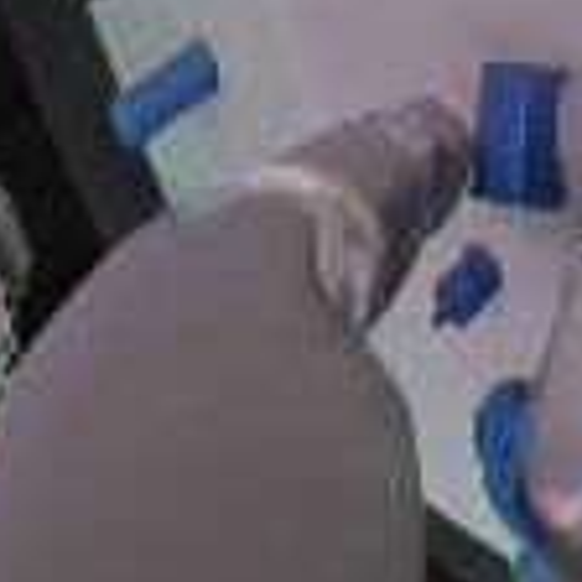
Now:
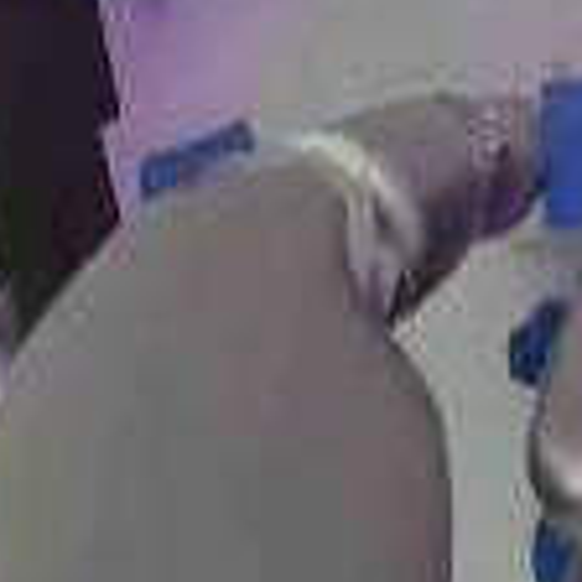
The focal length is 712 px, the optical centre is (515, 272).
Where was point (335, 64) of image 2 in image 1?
[276, 0]
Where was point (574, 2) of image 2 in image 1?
[472, 12]
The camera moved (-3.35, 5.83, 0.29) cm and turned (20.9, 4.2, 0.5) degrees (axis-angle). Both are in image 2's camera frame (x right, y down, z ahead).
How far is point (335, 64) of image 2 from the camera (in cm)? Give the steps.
Same point in image 1: (276, 0)
Lens distortion: too large to triangulate
Estimated depth: about 20.0 cm
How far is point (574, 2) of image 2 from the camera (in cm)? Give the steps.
Same point in image 1: (472, 12)
Lens distortion: too large to triangulate
Estimated depth: about 15.1 cm
